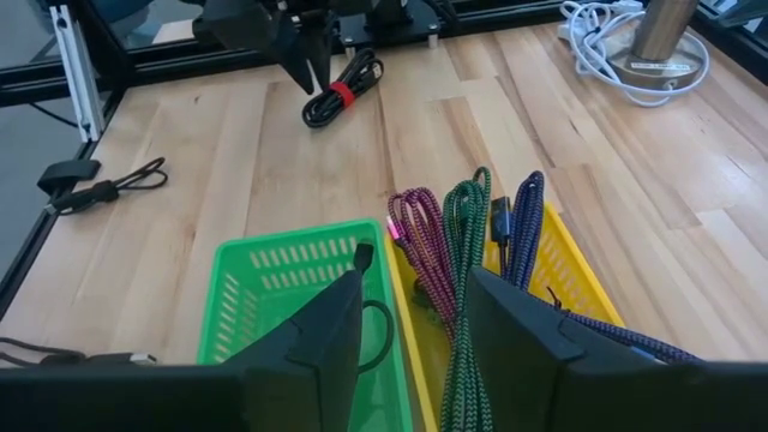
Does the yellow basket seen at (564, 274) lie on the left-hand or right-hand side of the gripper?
right

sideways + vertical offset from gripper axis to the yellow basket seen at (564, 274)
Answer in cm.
right by 10.2 centimetres, then down by 6.0 centimetres

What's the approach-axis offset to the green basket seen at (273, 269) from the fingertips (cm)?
15.5 centimetres

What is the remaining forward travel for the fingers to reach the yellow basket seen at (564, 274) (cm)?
11.6 centimetres

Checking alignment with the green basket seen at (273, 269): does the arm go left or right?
left

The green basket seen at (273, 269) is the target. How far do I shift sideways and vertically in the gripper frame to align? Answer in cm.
left by 8.9 centimetres, then down by 7.7 centimetres

